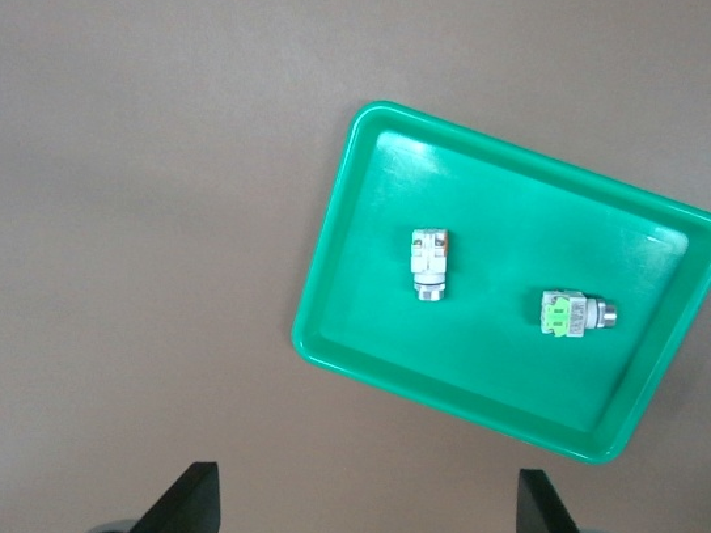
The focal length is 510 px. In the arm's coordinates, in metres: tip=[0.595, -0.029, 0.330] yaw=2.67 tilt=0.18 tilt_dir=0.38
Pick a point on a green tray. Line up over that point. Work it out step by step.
Green tray: pixel (534, 224)
Where the gripper would land: (428, 300)
Error right in the picture ≈ 0.096 m
Error up in the picture ≈ 0.066 m
Picture right, in the arm's axes = (cos(yaw), sin(yaw)) = (cos(2.67), sin(2.67)) = (-0.891, 0.454)
Picture up, in the arm's axes = (-sin(yaw), cos(yaw)) = (-0.454, -0.891)
Move = error right · picture right + error up · picture up = 0.096 · (-0.891, 0.454) + 0.066 · (-0.454, -0.891) = (-0.116, -0.015) m
New position = tip + move = (0.595, -0.029) + (-0.116, -0.015) = (0.479, -0.044) m
Length of the move = √((-0.116)² + (-0.015)²) = 0.117 m
Lined up before moving (within 0.02 m)? 0.117 ≥ 0.02, so no
